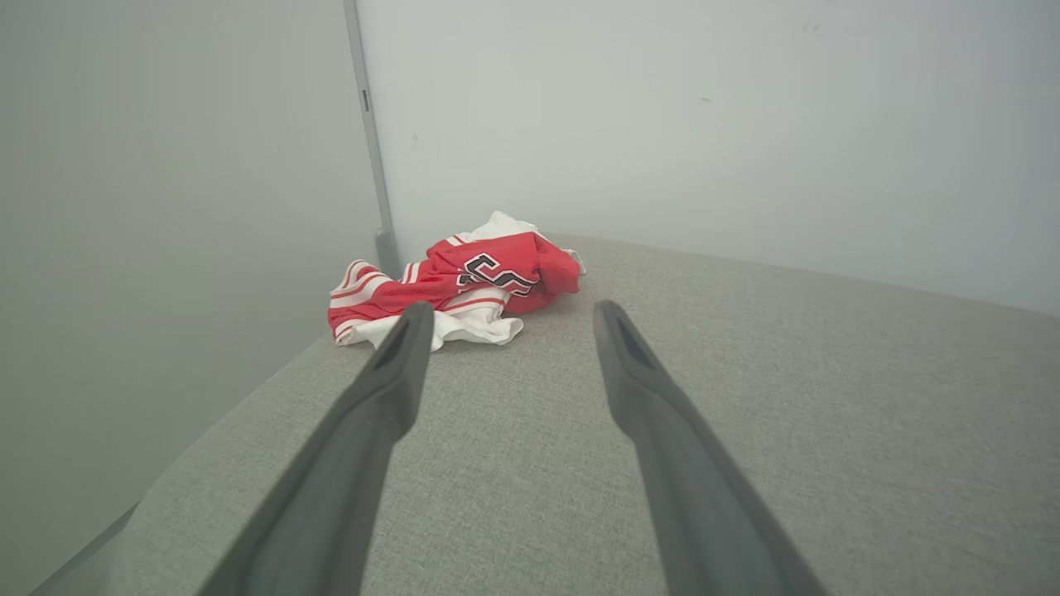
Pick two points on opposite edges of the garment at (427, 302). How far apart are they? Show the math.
Physical span ≈ 22.1 cm
Edge pixels: (334, 335), (572, 252)
Span in pixels = √((572 - 334)² + (335 - 252)²) = 252 px
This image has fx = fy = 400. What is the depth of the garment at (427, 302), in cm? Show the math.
Depth = focal length × physical span / span in pixels = 400 × 22.1 / 252 = 35.1 cm
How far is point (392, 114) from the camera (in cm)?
78.2
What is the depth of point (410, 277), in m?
0.374
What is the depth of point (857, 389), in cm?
27.3
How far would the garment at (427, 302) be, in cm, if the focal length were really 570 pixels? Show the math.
Depth = focal length × physical span / span in pixels = 570 × 22.1 / 252 = 50.0 cm
